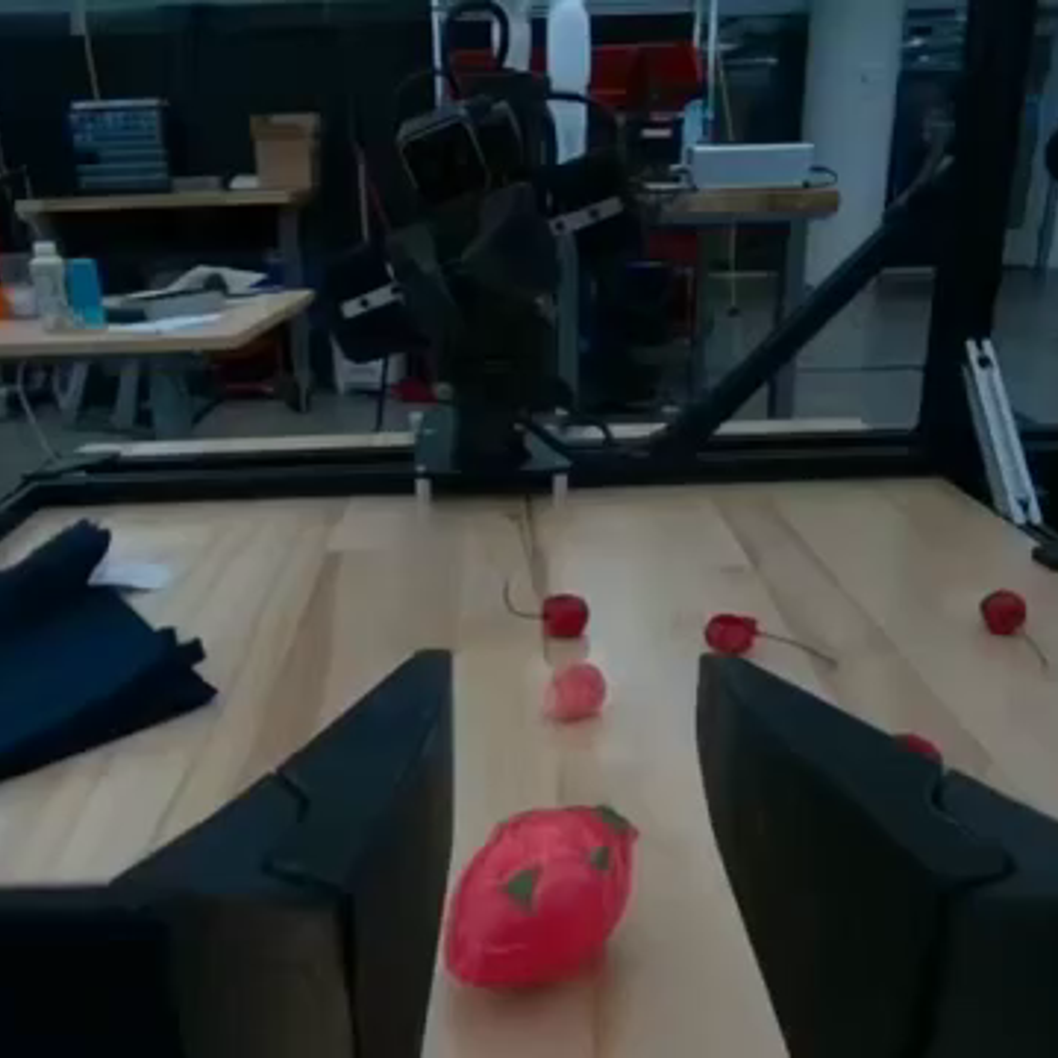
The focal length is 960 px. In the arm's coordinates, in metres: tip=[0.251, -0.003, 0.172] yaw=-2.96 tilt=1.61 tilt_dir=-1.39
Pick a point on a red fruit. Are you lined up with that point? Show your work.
Red fruit: pixel (539, 897)
Going straight down, the gripper lands: below the picture
Offset right in the picture: about 0.002 m
Offset up in the picture: about 0.139 m
Picture right, in the arm's axes = (cos(yaw), sin(yaw)) = (cos(-2.96), sin(-2.96)) = (-0.984, -0.181)
Picture up, in the arm's axes = (-sin(yaw), cos(yaw)) = (0.181, -0.984)
Move = offset right * picture right + offset up * picture up = 0.002 * (-0.984, -0.181) + 0.139 * (0.181, -0.984) = (0.023, -0.137) m
Target = tip + move = (0.251, -0.003) + (0.023, -0.137) = (0.274, -0.140) m
Length of the move = sqrt(0.023^2 + (-0.137)^2) = 0.139 m
Lined up (within 0.02 m)? 0.139 >= 0.02, so no
